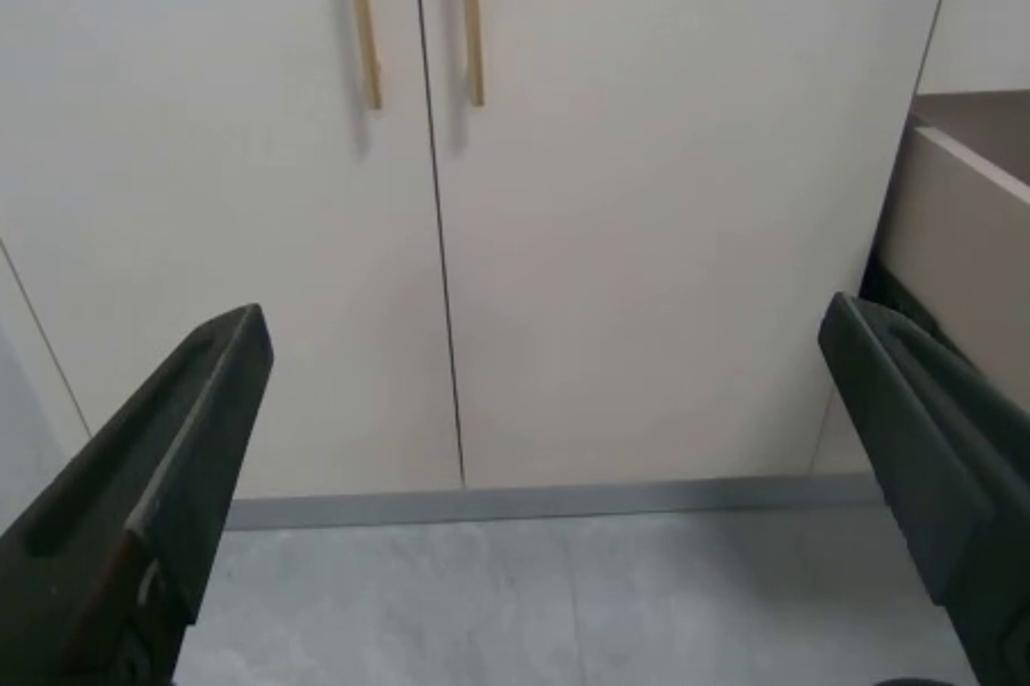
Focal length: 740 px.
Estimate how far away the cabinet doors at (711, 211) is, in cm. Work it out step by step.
Physical size ≈ 39.6 cm
Opposite edges: (443, 211), (873, 211)
Size in pixels = 873 - 443 = 430 px
Distance from the camera = focal length · physical size / size in pixels = 740 · 39.6 / 430 = 68.1 cm
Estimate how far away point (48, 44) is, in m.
0.572
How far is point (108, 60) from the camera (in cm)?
58.1
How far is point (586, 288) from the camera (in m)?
0.715
